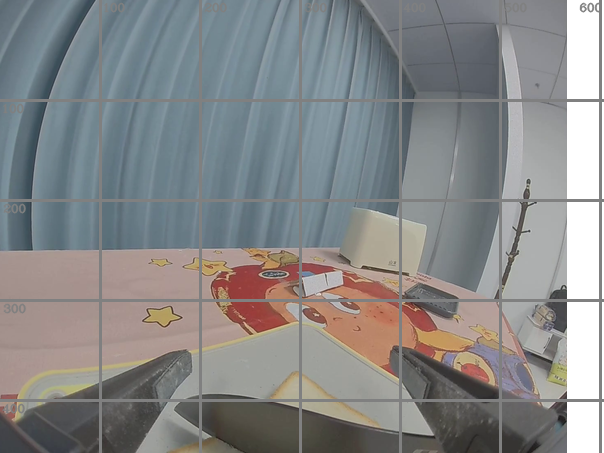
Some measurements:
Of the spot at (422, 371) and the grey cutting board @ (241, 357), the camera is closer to the spot at (422, 371).
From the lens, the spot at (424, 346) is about 206 mm away.
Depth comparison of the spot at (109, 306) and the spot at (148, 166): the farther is the spot at (148, 166).
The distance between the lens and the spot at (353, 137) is 1631 mm.
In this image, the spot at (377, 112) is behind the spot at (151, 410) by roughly 1771 mm.
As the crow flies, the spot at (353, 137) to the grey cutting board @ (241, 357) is 1806 mm.
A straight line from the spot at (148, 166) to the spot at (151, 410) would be 875 mm long.
